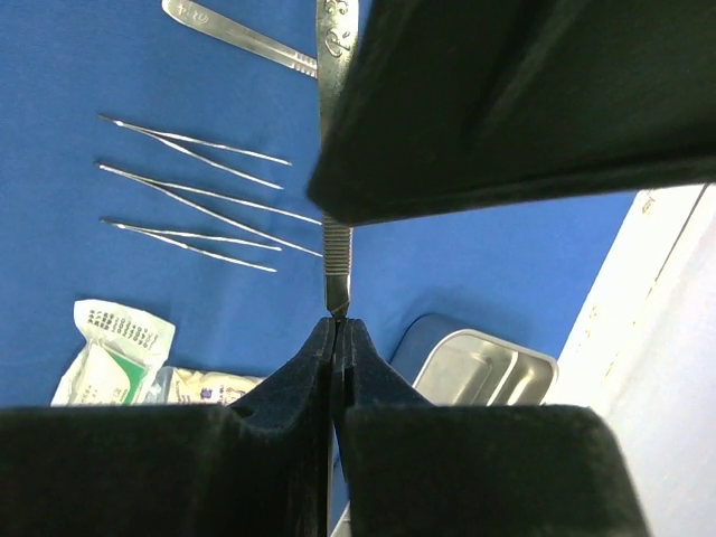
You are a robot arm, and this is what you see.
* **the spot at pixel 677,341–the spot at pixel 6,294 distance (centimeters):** 63.4
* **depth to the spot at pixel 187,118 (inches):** 9.5
